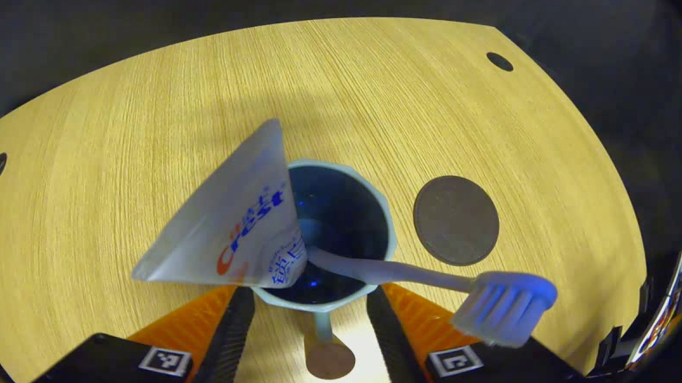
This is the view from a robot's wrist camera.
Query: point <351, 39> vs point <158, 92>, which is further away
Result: Between point <158, 92> and point <351, 39>, the one that lies farther from the camera is point <351, 39>.
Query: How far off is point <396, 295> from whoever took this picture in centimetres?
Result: In camera coordinates, point <396, 295> has a depth of 12.5 centimetres.
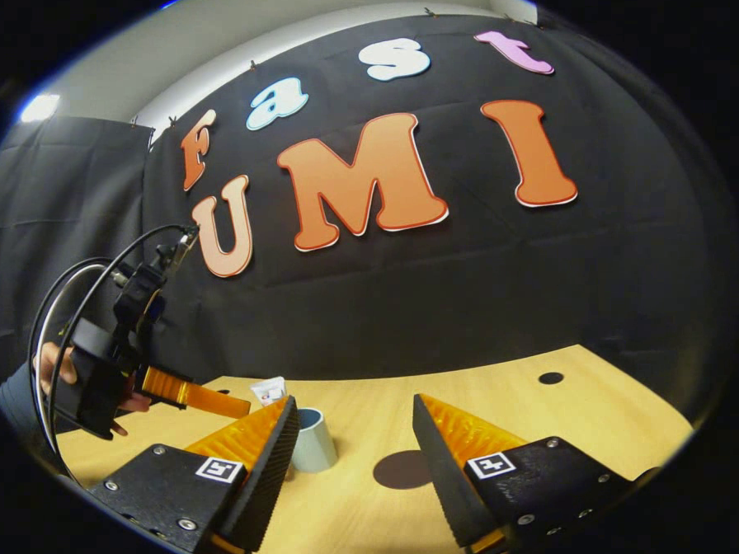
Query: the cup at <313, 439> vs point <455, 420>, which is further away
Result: Between point <455, 420> and the cup at <313, 439>, the one that lies farther from the camera is the cup at <313, 439>.
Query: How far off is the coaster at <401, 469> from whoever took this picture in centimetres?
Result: In camera coordinates, the coaster at <401, 469> has a depth of 25.3 centimetres.
